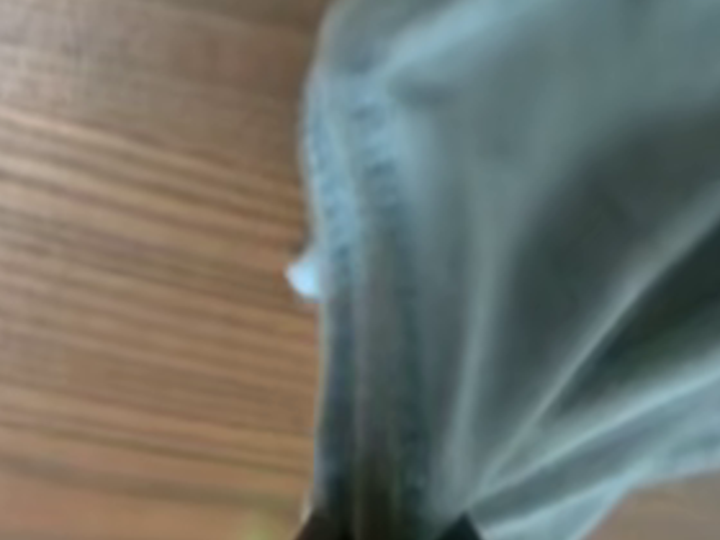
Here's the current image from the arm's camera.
Input: what depth is the spot at pixel column 641, row 417 at
(Unit: millimetres) A rough figure will do.
Output: Close to 213 mm.
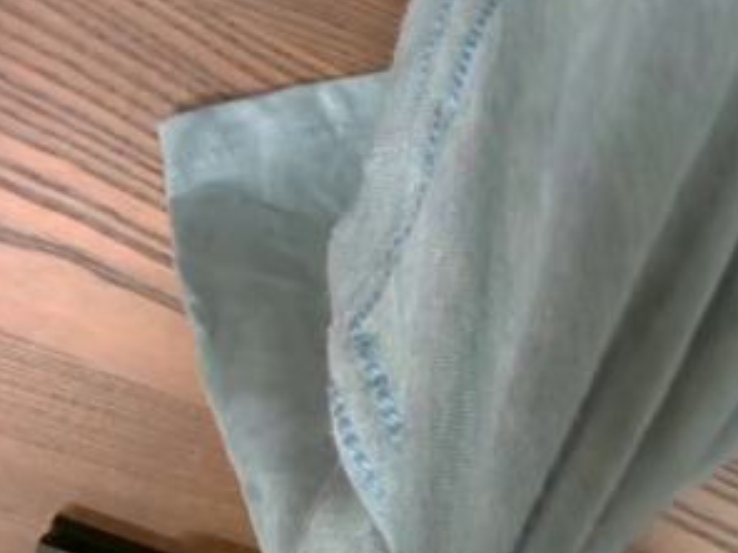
Input: what depth is the spot at pixel column 671, row 534 at
(Unit: millimetres) A rough figure will do.
Output: Close to 344 mm.
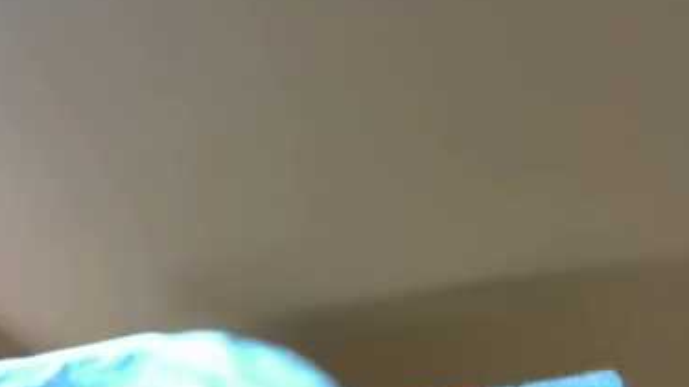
Input: what depth is the spot at pixel column 568, row 365 at
(Unit: millimetres) A rough figure will do.
Output: Close to 530 mm.
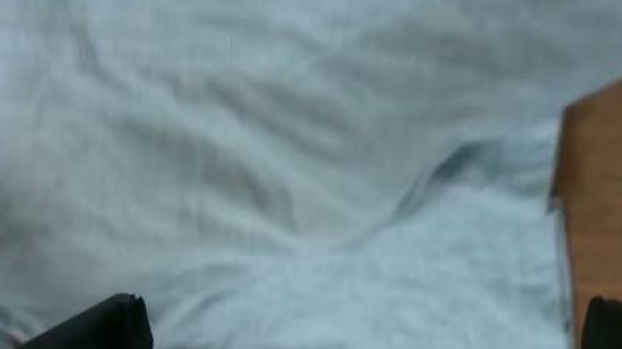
Input: what depth is the spot at pixel column 92, row 264 at
(Unit: millimetres) A rough figure will do.
Output: Close to 357 mm.
